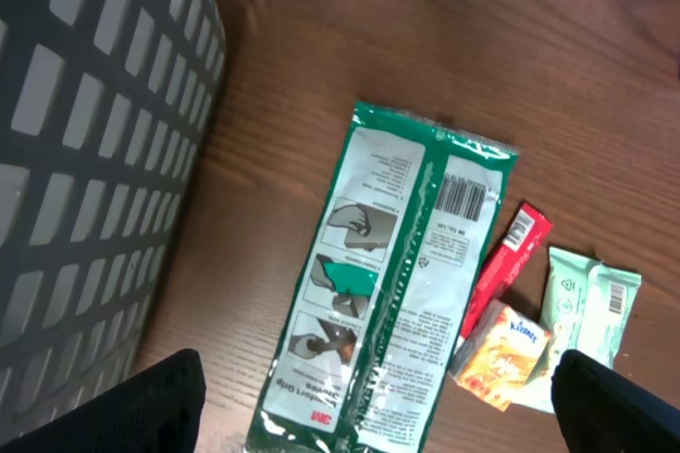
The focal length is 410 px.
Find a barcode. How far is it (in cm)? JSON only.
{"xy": [462, 195], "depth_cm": 32.8}
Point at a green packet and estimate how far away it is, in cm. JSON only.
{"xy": [350, 394], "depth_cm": 31.9}
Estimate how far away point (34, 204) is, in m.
0.13
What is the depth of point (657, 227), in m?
0.36
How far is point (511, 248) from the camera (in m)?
0.34
